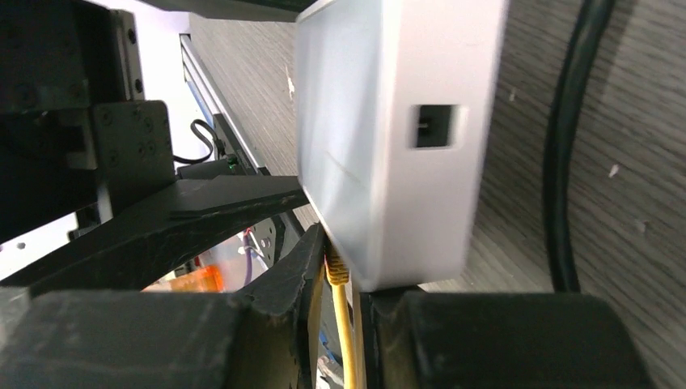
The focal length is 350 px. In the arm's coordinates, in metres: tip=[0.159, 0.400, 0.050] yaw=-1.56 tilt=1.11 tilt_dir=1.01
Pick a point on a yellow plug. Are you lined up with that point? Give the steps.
Yellow plug: at (335, 271)
Spot straight below the gripper: (337, 235)
Error right in the image ~ 0.021 m
Error up in the image ~ -0.002 m
Image right, in the arm's axes = (cos(yaw), sin(yaw)) = (cos(-1.56), sin(-1.56)) = (0.011, -1.000)
Image up, in the arm's axes = (-sin(yaw), cos(yaw)) = (1.000, 0.011)
Move = error right * image right + error up * image up = 0.021 * (0.011, -1.000) + (-0.002) * (1.000, 0.011) = (-0.002, -0.021) m
Goal = tip + move = (0.159, 0.400) + (-0.002, -0.021) = (0.157, 0.379) m
Distance to move = sqrt((-0.002)**2 + (-0.021)**2) = 0.021 m
Lined up (within 0.02 m)? 0.021 >= 0.02, so no
